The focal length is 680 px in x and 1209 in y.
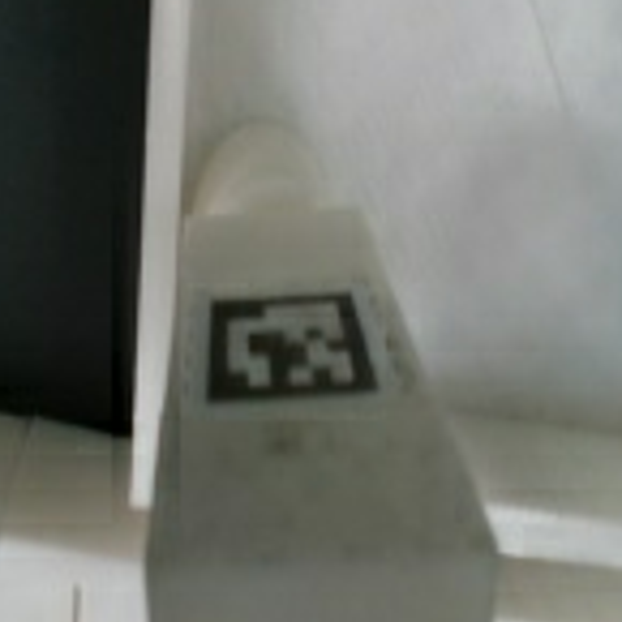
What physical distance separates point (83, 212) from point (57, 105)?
0.014m

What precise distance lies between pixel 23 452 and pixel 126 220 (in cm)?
3.8

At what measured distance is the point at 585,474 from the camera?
0.165m

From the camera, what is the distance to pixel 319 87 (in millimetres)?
149

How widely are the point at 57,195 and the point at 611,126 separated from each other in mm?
126

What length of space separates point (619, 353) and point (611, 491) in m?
0.023

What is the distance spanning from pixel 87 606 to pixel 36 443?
2.9 cm

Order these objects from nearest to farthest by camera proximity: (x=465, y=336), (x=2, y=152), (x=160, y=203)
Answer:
(x=160, y=203)
(x=2, y=152)
(x=465, y=336)

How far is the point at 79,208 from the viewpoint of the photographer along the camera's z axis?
0.150 meters

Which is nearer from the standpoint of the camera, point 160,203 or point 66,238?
point 160,203

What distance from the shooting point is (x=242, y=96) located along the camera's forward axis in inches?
5.79

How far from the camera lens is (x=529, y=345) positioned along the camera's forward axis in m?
0.171

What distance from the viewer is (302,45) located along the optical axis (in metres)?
0.147

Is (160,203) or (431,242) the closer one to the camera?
(160,203)

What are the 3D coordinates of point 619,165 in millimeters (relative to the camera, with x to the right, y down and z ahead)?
(71, -19, 165)

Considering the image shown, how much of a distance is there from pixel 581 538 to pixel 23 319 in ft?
0.421

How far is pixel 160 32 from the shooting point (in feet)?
0.351

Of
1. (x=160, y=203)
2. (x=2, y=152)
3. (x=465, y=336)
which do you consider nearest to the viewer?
(x=160, y=203)

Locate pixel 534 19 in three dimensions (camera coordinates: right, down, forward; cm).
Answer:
(4.8, -3.6, 15.4)

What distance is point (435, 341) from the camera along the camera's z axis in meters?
0.166

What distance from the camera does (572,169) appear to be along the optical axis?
0.536 ft

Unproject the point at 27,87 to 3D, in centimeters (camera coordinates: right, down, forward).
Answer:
(-6.1, -2.7, 14.2)
